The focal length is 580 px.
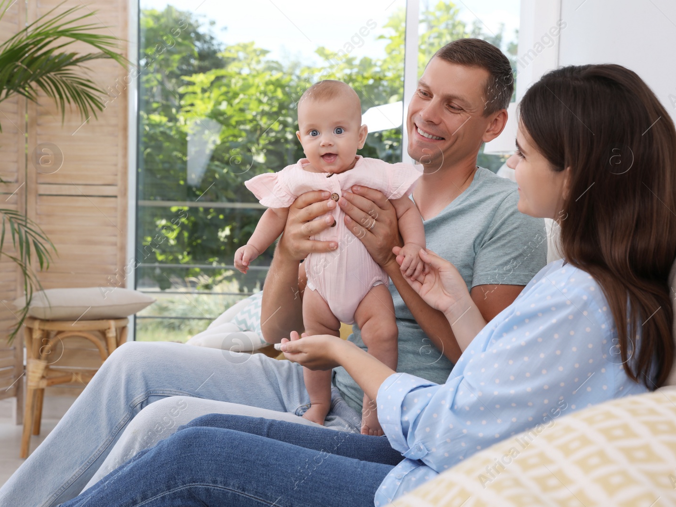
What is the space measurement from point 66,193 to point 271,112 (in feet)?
4.20

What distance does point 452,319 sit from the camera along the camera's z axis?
3.85 feet

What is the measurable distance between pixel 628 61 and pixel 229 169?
2.39 m

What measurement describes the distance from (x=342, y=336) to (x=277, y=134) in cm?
184

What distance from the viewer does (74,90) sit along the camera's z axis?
9.84 feet

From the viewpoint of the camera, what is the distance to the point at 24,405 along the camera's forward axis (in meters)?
2.87

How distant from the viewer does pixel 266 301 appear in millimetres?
1494

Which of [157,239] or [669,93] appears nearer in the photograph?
[669,93]

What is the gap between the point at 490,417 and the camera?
814 mm

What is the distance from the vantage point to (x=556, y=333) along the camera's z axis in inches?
31.1

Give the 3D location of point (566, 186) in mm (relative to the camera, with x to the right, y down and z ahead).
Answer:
(367, -108, 927)

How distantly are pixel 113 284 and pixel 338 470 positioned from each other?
2810 mm

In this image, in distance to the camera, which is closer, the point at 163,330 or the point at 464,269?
the point at 464,269

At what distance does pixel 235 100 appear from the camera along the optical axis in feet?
11.4

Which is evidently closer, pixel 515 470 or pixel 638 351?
pixel 515 470

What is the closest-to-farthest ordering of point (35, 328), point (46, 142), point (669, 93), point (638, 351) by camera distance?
point (638, 351), point (669, 93), point (35, 328), point (46, 142)

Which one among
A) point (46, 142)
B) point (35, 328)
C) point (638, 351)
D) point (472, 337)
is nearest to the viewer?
point (638, 351)

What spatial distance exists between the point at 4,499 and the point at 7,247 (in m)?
2.33

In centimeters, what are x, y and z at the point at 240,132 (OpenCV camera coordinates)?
(-59, -74, 350)

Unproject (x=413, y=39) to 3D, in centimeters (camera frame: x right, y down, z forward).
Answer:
(44, -125, 336)

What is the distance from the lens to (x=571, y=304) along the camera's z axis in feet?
2.64

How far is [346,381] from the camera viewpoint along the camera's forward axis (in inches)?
53.5

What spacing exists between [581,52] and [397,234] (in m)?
1.45
